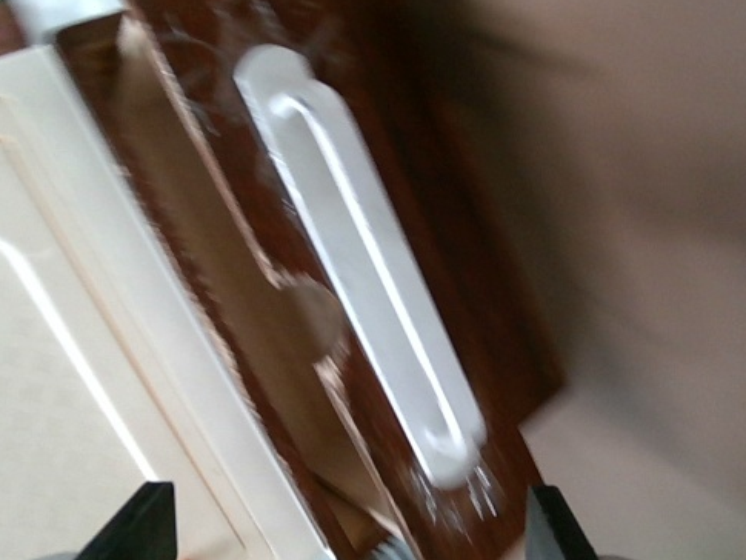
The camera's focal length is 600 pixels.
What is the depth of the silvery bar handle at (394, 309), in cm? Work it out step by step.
Actual size ≈ 20.6 cm
Endpoints: (267, 45), (471, 469)
Size in pixels = sqrt((471 - 267)^2 + (469 - 45)^2) = 471 px
Depth = focal length * actual size / size in pixels = 600 * 20.6 / 471 = 26.2 cm
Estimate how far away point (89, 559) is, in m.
0.11
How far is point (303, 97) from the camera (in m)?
0.23
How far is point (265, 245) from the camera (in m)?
0.25
